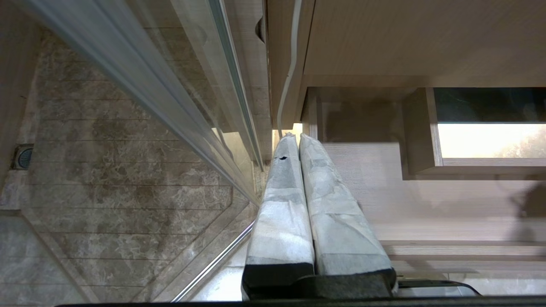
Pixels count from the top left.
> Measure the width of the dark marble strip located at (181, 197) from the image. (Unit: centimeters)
Close to 6.4 centimeters.
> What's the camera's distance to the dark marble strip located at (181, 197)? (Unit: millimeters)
Estimated at 820 millimeters.
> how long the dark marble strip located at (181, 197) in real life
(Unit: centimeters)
58.7 centimeters or so.
